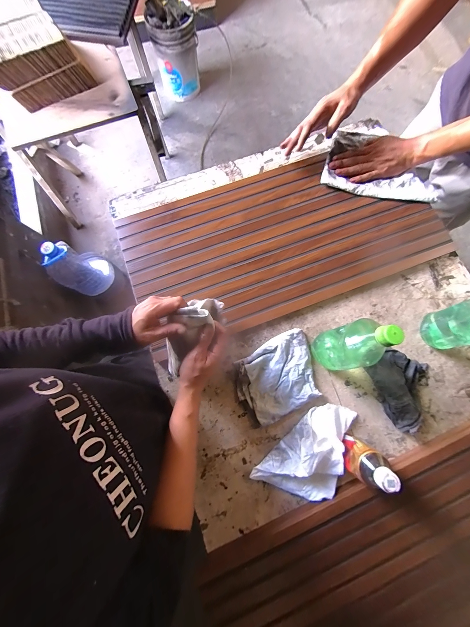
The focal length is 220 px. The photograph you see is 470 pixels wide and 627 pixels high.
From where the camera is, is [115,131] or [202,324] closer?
[202,324]

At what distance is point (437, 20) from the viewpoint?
457 millimetres

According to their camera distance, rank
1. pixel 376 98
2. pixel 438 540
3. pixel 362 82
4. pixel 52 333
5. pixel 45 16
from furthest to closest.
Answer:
pixel 376 98, pixel 45 16, pixel 362 82, pixel 438 540, pixel 52 333

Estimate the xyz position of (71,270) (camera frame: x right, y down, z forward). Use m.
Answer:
(-0.850, -0.224, 1.141)

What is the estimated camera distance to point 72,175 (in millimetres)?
1528

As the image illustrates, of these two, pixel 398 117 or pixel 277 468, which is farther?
pixel 398 117

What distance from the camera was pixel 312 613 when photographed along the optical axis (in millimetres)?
392

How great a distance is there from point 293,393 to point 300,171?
0.563 meters

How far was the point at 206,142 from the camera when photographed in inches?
65.70

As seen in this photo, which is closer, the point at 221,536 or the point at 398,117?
the point at 221,536

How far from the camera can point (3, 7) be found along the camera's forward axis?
86.3 cm

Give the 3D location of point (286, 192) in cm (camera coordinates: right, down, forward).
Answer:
(13.2, -31.3, 56.9)

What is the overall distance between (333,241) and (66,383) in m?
0.582

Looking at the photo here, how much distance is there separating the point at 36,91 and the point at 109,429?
1.364 metres

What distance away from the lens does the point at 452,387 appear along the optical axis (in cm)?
49.1

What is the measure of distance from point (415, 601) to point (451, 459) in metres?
0.254

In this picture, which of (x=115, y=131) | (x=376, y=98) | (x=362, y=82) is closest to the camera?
(x=362, y=82)

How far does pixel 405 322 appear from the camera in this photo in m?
0.516

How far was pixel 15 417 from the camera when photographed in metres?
0.177

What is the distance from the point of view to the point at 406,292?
0.533 metres

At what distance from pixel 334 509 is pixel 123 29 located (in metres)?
1.928

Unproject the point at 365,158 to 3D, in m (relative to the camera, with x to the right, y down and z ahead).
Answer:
(0.335, -0.396, 0.564)

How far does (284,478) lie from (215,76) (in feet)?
8.462
